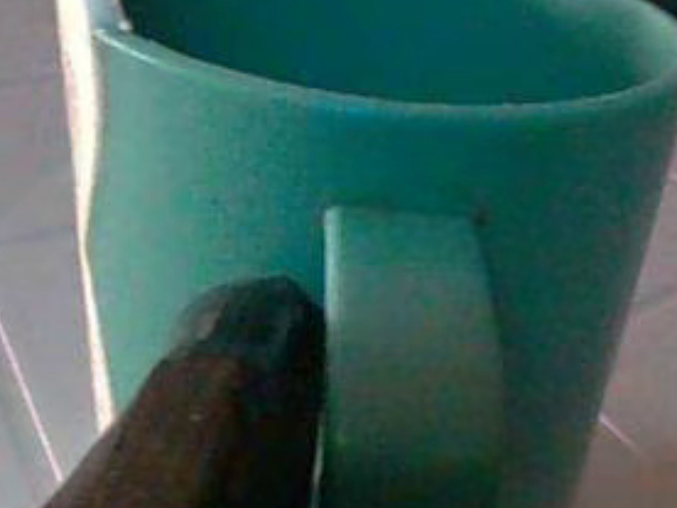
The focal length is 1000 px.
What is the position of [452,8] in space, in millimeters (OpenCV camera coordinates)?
(21, -45, 182)

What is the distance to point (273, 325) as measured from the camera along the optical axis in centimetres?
9.0

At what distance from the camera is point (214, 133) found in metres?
0.106

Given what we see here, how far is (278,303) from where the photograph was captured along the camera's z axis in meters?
0.095

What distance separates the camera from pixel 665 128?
0.394 ft

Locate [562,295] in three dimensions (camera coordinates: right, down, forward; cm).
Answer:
(2.7, 0.5, 11.6)

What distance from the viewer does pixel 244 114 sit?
0.339ft

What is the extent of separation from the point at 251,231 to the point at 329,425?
1.23 inches

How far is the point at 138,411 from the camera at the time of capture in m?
0.076

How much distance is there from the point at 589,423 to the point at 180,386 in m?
0.082

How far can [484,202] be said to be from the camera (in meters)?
0.103

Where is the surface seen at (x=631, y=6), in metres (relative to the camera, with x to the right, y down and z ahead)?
(0.048, -0.041, 0.161)

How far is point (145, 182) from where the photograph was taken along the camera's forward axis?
11.6 cm

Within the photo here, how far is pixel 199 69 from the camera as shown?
10.7 cm
